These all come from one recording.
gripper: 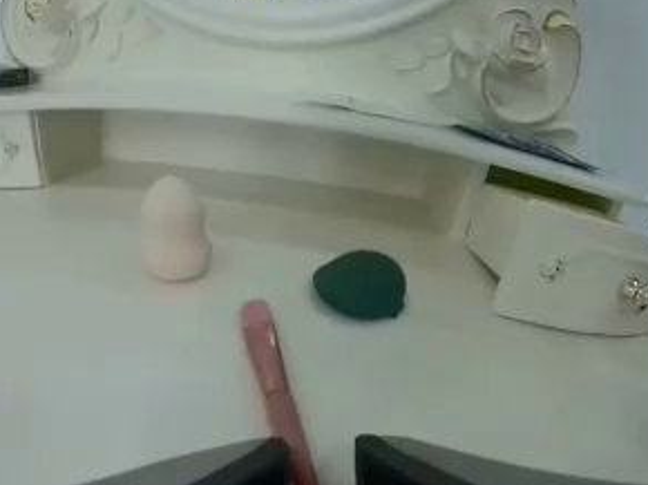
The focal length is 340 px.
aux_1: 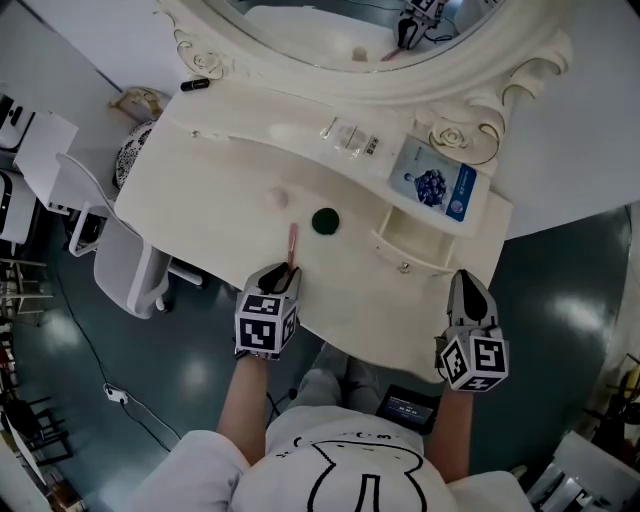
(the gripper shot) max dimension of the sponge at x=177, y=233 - 5.9 cm
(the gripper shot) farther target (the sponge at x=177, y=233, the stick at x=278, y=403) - the sponge
